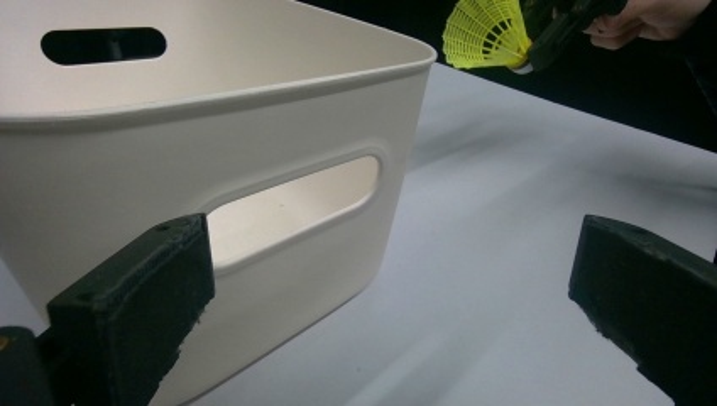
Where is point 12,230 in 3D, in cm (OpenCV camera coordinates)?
(-9.0, 0.7, 9.5)

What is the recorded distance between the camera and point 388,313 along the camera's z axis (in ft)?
0.760

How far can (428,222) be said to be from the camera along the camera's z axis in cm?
31.3

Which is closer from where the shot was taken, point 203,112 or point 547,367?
point 203,112

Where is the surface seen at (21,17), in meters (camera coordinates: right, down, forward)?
(-0.226, -0.124, 0.245)

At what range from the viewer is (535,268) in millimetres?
280

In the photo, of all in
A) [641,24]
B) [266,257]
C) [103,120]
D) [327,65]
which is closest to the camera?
[103,120]

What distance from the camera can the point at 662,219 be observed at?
1.164ft

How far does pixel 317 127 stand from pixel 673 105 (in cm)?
65.9

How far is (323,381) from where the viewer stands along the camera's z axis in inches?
7.54

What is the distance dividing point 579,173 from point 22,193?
0.466 metres

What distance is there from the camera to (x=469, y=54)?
30.5cm

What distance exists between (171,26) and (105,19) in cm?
4.7

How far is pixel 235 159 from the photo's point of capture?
0.118m

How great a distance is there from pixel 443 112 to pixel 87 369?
0.518 meters

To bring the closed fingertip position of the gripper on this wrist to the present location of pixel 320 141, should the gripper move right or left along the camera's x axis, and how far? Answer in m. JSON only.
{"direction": "left", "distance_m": 0.024}

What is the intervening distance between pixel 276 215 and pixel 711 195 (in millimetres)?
471

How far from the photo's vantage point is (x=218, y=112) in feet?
0.348

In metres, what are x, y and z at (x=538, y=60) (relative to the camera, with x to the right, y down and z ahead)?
(0.149, -0.119, 0.302)

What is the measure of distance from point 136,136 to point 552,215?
1.127 feet

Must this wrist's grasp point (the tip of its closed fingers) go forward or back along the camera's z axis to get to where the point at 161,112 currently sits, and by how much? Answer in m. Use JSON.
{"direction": "back", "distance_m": 0.019}

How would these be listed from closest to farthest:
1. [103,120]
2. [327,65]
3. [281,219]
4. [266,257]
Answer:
[103,120]
[266,257]
[327,65]
[281,219]

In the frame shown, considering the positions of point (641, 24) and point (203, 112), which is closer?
point (203, 112)

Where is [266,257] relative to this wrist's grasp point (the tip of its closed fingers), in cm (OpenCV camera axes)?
(-4.8, 1.5, 3.8)

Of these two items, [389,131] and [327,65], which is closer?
[389,131]

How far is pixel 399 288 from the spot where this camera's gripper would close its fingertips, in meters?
0.146

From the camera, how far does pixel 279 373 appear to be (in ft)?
0.632
